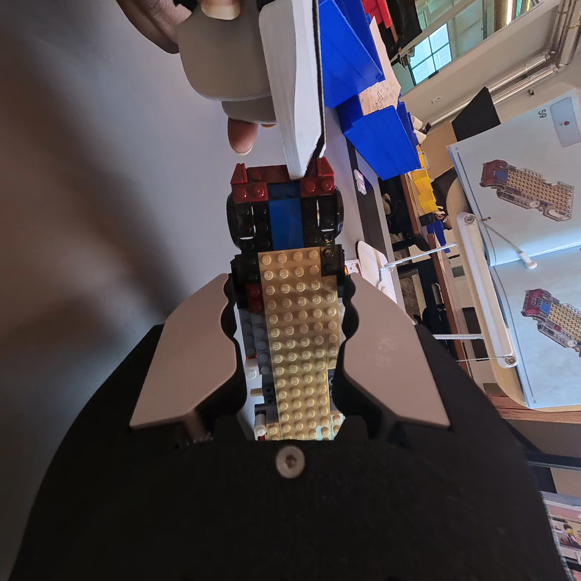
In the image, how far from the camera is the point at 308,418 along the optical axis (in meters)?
0.14

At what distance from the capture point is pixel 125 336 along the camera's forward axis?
4.96 inches

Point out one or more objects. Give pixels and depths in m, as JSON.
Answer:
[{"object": "brick model", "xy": [298, 314], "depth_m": 0.131}, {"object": "dark red bricks", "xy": [283, 180], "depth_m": 0.115}, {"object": "open instruction booklet", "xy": [534, 220], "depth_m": 0.299}, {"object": "blue strip", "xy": [286, 220], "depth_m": 0.119}]

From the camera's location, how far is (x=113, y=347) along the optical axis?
0.397 feet

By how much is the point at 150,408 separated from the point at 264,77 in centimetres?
12.1

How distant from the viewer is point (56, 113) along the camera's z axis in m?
0.12

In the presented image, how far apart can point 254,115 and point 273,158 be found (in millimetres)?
148

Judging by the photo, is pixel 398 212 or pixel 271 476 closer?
pixel 271 476

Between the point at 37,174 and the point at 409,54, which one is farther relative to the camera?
the point at 409,54

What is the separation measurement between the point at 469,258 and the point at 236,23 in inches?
14.28

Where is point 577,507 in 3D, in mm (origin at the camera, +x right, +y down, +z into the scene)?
(402, 304, 341)

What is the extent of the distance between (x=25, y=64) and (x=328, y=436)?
252 mm

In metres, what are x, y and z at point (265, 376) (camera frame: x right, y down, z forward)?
(-0.015, 0.051, 0.144)

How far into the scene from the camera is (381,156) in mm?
594

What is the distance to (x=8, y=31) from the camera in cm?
11.7

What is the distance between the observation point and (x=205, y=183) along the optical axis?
19.1 centimetres

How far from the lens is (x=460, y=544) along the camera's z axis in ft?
0.13

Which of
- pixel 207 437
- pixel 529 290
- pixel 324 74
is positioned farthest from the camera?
pixel 324 74
